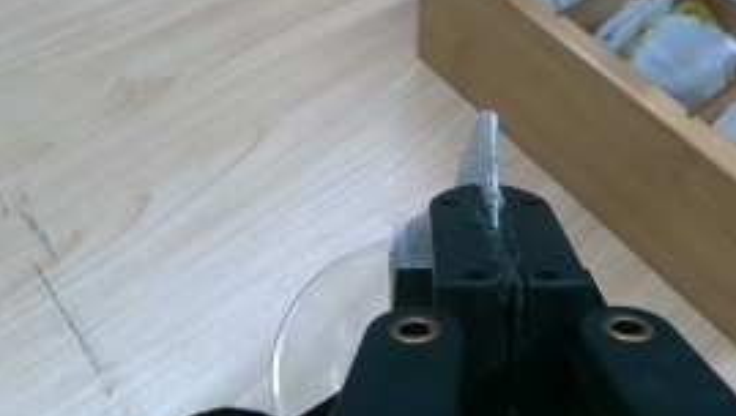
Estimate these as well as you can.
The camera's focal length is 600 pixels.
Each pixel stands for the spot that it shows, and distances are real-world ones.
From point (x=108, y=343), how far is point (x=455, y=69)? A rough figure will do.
207mm
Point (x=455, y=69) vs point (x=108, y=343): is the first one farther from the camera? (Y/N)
Y
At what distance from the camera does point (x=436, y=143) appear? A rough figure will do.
303mm
